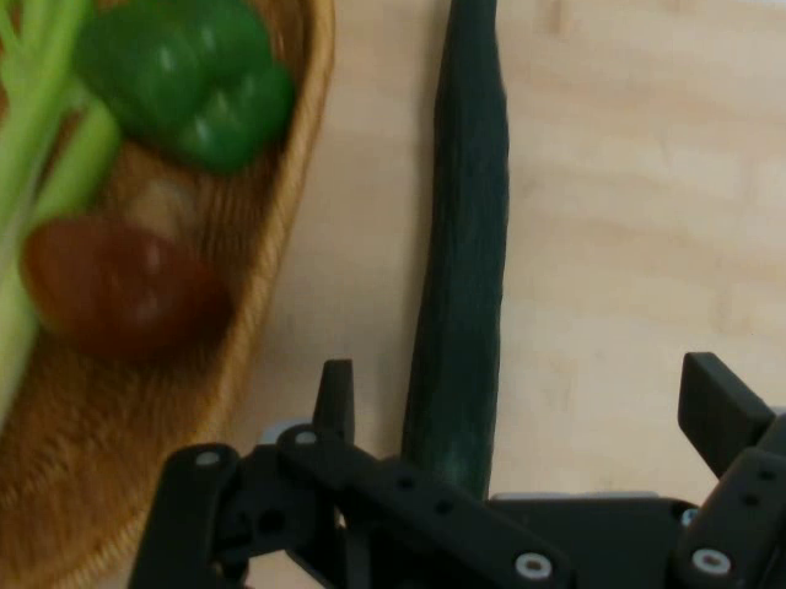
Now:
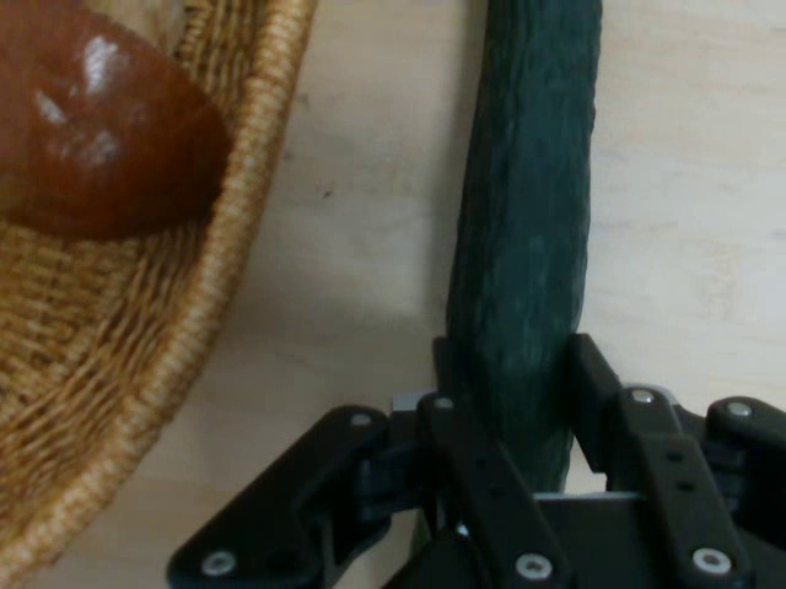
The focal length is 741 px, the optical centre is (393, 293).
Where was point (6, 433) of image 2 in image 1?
[49, 491]
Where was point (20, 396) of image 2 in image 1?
[62, 464]
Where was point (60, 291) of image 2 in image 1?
[92, 386]
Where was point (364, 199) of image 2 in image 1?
[314, 321]
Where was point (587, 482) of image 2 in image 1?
hidden
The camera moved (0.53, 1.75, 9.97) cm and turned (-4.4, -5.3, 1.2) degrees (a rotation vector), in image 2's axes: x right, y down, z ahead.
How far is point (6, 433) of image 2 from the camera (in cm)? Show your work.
In image 1: (49, 491)
Lens distortion: small
Without the rotation = (49, 491) rotated by (4.4, 5.3, -1.2) degrees = (138, 431)
Parallax in x = 138 - 6 = 132 px
Pixels from centre = 138 - 393 = -255 px
Depth = (focal length * move right - pixels from centre * move ahead) / parallax = (741 * 0.53 - (-255) * 9.97) / 132 = (392.73 - (-2542.35)) / 132 = 2935.08 / 132 = 22.2 cm
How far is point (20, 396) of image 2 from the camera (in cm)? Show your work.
In image 1: (62, 464)
Lens distortion: small
Without the rotation = (62, 464) rotated by (4.4, 5.3, -1.2) degrees = (148, 406)
Parallax in x = 148 - 20 = 128 px
Pixels from centre = 148 - 393 = -245 px
Depth = (focal length * move right - pixels from centre * move ahead) / parallax = (741 * 0.53 - (-245) * 9.97) / 128 = (392.73 - (-2442.65)) / 128 = 2835.38 / 128 = 22.2 cm
